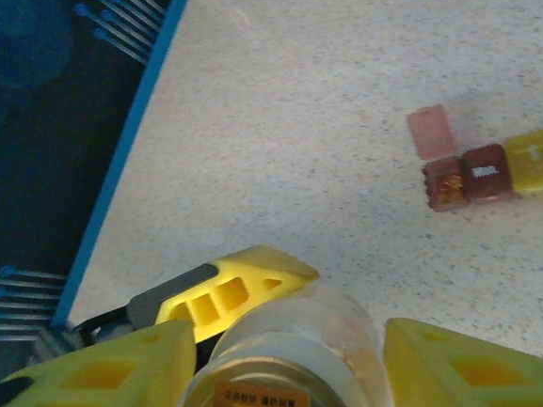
- larger camera distance point (x=262, y=167) or point (x=451, y=319): point (x=262, y=167)
- the counter at (x=292, y=95) distance from the pill strip at (x=489, y=171): 9.6 inches
- point (x=427, y=203) depth: 11.6 inches
